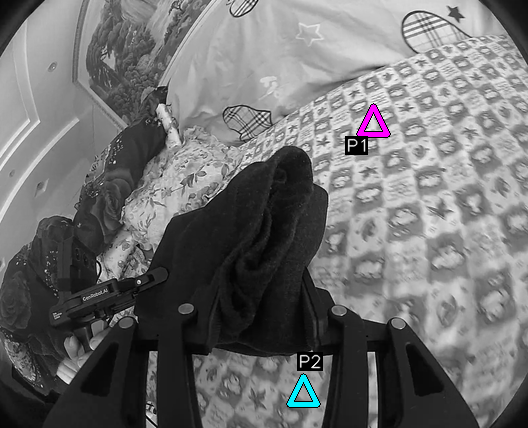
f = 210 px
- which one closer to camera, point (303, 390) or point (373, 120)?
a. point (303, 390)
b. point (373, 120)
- a
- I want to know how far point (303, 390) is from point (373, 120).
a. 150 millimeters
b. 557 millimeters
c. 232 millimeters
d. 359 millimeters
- d
